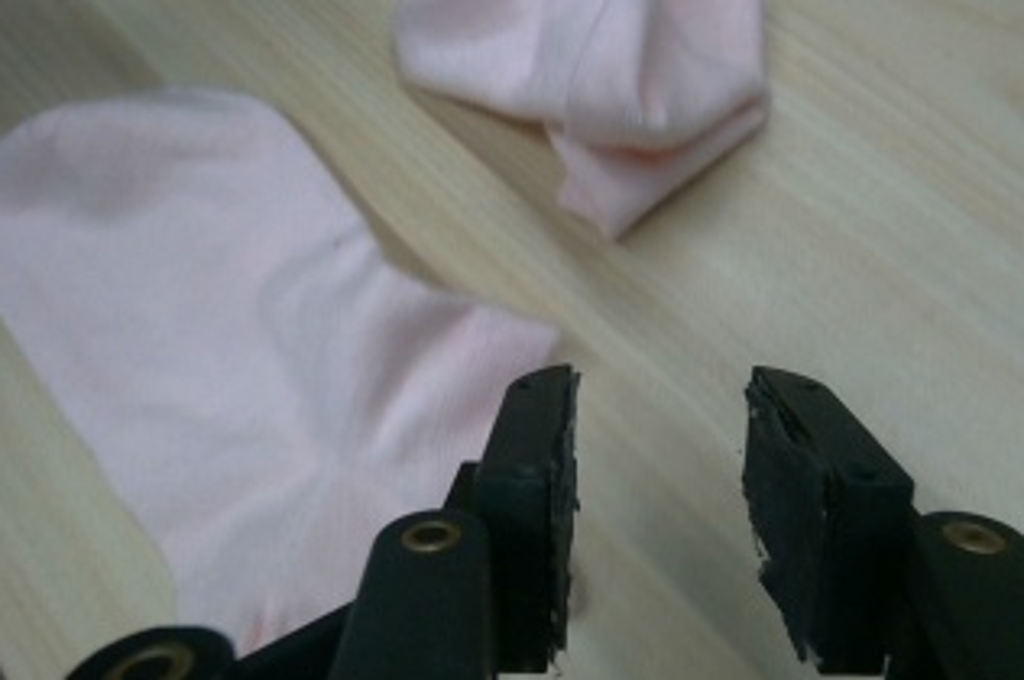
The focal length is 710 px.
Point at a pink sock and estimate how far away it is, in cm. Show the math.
Position in the image: (277, 383)
Edge pixels: (101, 465), (328, 178)
Size in the image = √((328 − 101)² + (465 − 178)²) = 366 px
Actual size ≈ 8.1 cm
Distance from the camera = focal length × actual size ÷ size in the image = 710 × 8.1 ÷ 366 = 15.7 cm
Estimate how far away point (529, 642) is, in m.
0.076
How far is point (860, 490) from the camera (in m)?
0.068
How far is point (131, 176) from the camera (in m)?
0.177
